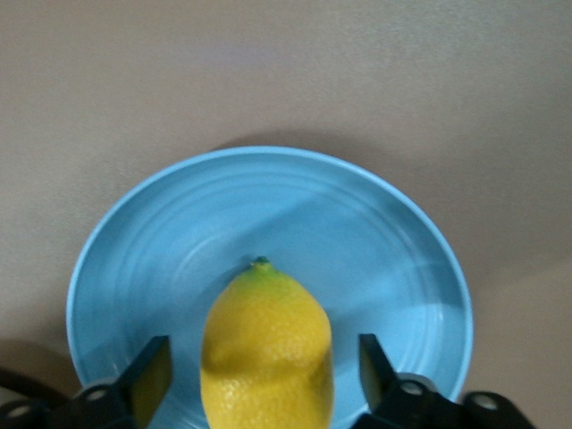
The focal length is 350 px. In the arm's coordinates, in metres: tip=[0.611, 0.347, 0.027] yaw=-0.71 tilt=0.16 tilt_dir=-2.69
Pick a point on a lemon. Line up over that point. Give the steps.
Lemon: pixel (266, 377)
Spot straight below the gripper: (265, 341)
Offset right in the picture ≈ 0.004 m
Offset up in the picture ≈ 0.006 m (measured parallel to the ground, though from here the point appears below the landing spot)
Picture right, in the arm's axes = (cos(yaw), sin(yaw)) = (cos(-0.71), sin(-0.71)) = (0.758, -0.652)
Picture up, in the arm's axes = (-sin(yaw), cos(yaw)) = (0.652, 0.758)
Move = offset right · picture right + offset up · picture up = 0.004 · (0.758, -0.652) + 0.006 · (0.652, 0.758) = (0.007, 0.002) m
Target = tip + move = (0.611, 0.347) + (0.007, 0.002) = (0.618, 0.349) m
Distance to move = √(0.007² + 0.002²) = 0.007 m
Already lined up (within 0.02 m)? 0.007 < 0.02, so yes
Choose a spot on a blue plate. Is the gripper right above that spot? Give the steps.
Blue plate: pixel (332, 225)
Spot straight below the gripper: (265, 341)
Offset right in the picture ≈ 0.032 m
Offset up in the picture ≈ 0.051 m
Picture right, in the arm's axes = (cos(yaw), sin(yaw)) = (cos(-0.71), sin(-0.71)) = (0.758, -0.652)
Picture up, in the arm's axes = (-sin(yaw), cos(yaw)) = (0.652, 0.758)
Move = offset right · picture right + offset up · picture up = 0.032 · (0.758, -0.652) + 0.051 · (0.652, 0.758) = (0.058, 0.018) m
Target = tip + move = (0.611, 0.347) + (0.058, 0.018) = (0.669, 0.365) m
Distance to move = √(0.058² + 0.018²) = 0.061 m
Lined up (within 0.02 m)? 0.061 ≥ 0.02, so no
